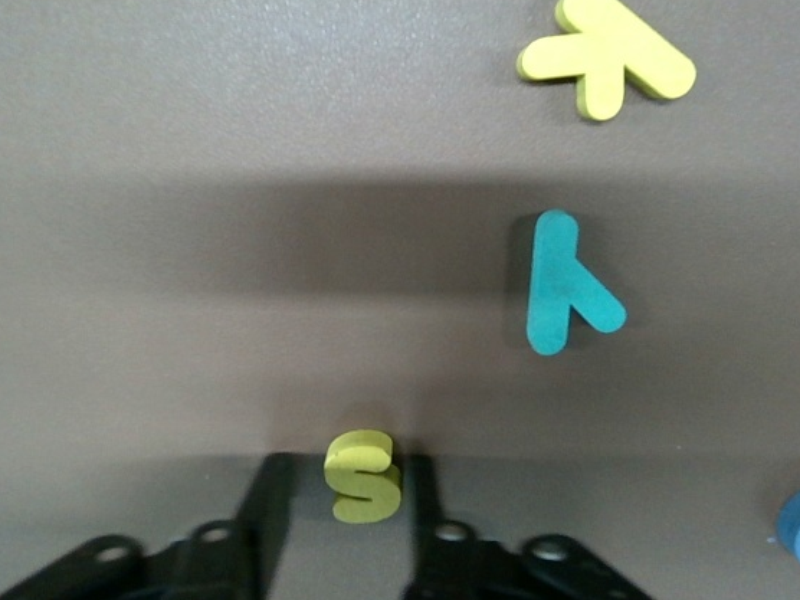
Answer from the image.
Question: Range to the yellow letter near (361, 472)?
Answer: approximately 14.6 centimetres

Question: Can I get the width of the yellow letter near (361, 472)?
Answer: approximately 1.9 centimetres

